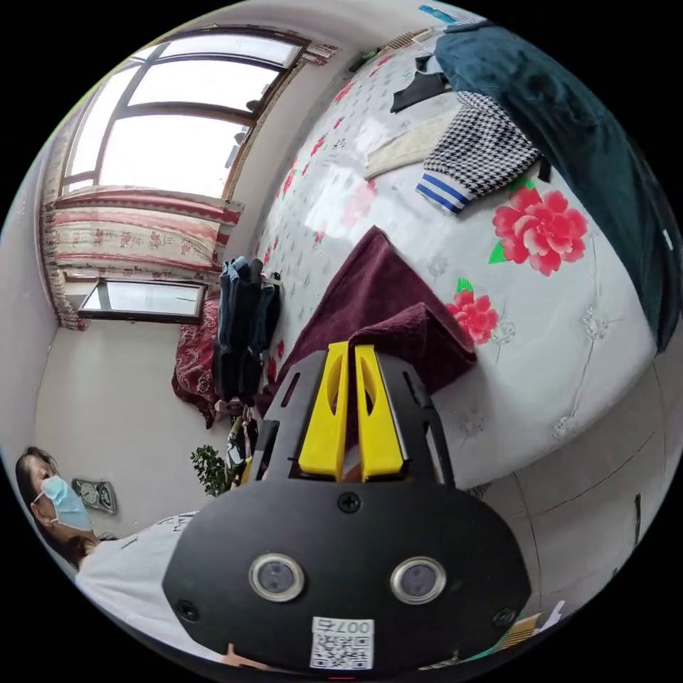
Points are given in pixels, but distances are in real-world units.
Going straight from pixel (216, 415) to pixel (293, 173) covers 2.12 metres.
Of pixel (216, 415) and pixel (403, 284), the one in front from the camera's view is pixel (403, 284).
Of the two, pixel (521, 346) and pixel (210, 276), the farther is pixel (210, 276).
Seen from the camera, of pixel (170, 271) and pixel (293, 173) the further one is pixel (170, 271).
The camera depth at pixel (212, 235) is 1.42 metres.
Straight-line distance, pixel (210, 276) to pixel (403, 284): 2.05 metres.
